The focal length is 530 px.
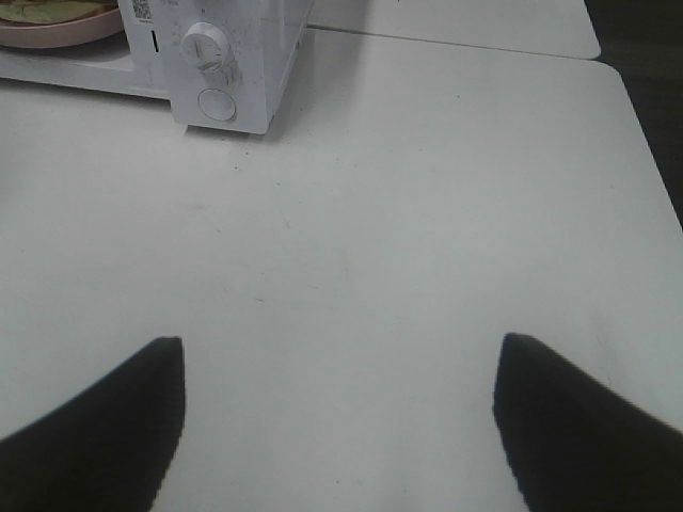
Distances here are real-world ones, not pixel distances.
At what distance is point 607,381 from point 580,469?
0.35 m

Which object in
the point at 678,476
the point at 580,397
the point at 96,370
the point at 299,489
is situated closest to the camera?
the point at 678,476

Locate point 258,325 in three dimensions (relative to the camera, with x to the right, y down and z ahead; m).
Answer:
(-0.062, 0.068, 0.405)

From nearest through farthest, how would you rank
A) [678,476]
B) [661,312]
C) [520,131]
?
[678,476] < [661,312] < [520,131]

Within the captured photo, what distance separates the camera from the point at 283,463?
0.34m

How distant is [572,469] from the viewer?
8.9 cm

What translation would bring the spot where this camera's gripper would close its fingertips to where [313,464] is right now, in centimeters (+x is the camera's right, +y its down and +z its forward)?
(-1.8, 11.4, 22.2)

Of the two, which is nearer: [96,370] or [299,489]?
[299,489]

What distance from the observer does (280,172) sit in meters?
0.52

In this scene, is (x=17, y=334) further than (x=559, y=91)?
No

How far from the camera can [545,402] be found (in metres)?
0.10

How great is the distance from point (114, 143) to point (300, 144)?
183 mm

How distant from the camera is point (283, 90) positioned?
0.57 meters

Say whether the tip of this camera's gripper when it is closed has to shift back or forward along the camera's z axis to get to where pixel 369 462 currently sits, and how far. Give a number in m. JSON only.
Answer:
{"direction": "forward", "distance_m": 0.225}

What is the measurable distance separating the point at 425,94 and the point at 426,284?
0.27 meters

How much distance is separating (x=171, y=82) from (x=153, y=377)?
1.466ft

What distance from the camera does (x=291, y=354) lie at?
0.39m

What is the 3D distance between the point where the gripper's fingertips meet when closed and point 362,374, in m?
0.27

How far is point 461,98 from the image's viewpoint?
61.8 centimetres

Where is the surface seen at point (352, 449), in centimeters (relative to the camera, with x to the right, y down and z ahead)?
(0.8, 13.9, 34.9)

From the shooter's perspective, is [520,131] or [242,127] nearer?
[242,127]

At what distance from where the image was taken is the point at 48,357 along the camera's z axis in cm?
38.0

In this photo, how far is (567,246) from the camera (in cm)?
47.8

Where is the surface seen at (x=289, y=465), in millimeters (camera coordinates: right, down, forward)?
(-33, 146, 341)

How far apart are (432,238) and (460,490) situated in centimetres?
20.9

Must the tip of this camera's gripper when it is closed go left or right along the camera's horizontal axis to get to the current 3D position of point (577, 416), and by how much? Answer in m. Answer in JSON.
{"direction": "right", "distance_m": 0.038}

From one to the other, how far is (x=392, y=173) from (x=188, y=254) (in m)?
0.21
